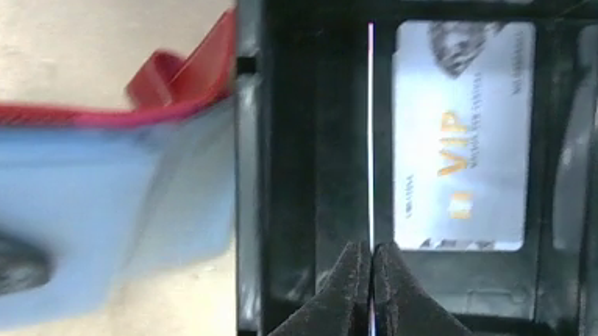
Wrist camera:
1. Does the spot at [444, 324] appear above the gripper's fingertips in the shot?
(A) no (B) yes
A
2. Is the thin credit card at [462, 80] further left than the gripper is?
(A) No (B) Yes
A
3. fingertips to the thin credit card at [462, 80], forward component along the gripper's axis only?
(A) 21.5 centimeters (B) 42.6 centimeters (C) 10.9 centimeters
C
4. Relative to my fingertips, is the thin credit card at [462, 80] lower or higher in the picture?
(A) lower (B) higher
B
